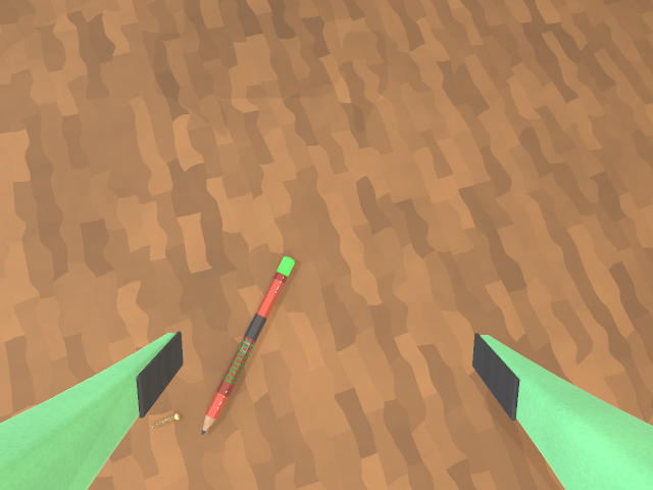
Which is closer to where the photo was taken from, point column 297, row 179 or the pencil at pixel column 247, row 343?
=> the pencil at pixel column 247, row 343
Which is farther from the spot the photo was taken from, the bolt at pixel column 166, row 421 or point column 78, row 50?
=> point column 78, row 50
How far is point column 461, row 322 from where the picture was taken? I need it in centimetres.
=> approximately 34.4 centimetres
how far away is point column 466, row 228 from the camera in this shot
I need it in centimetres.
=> approximately 36.7 centimetres
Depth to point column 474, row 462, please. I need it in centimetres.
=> approximately 31.6 centimetres
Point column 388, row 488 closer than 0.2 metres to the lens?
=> nope
